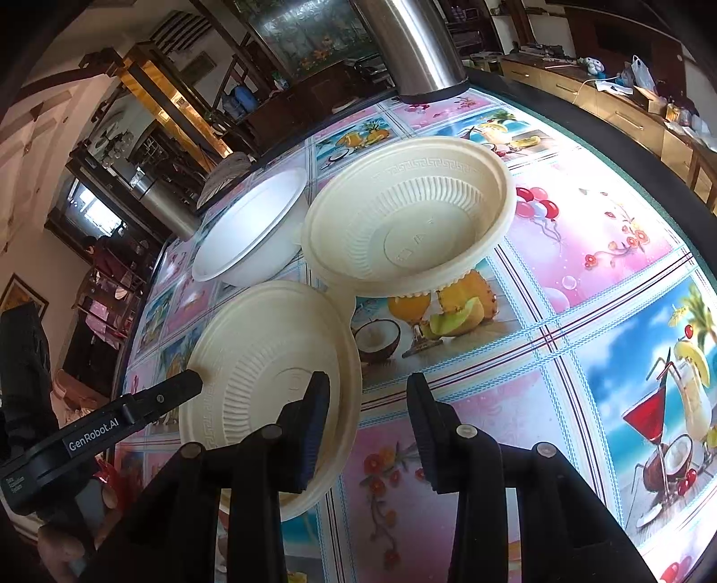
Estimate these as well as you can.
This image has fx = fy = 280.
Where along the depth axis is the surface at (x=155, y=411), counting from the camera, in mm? Roughly 124mm
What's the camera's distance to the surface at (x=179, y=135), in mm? Roughly 2198mm
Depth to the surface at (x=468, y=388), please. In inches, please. Roughly 5.4in
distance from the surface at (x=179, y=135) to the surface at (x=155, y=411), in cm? Roughly 360.7cm
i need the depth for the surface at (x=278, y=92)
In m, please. Roughly 2.183m
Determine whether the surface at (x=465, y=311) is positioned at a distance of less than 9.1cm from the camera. No
